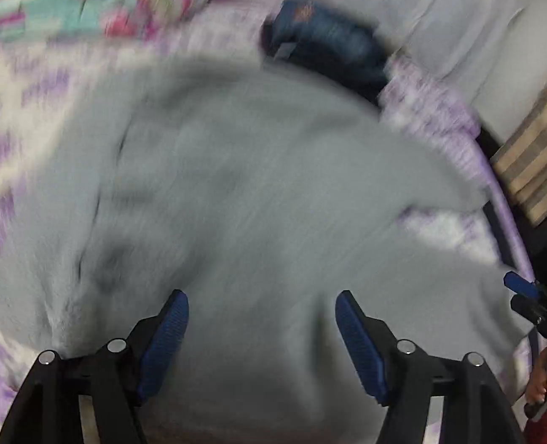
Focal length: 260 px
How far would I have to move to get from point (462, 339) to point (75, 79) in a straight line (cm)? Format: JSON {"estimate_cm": 45.3}
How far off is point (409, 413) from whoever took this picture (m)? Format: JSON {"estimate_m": 0.047}
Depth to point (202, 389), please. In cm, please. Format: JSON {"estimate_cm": 10.4}
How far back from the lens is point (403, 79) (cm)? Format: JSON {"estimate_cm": 63.9}
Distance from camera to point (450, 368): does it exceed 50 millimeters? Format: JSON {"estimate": true}
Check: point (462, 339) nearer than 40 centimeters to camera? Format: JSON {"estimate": true}
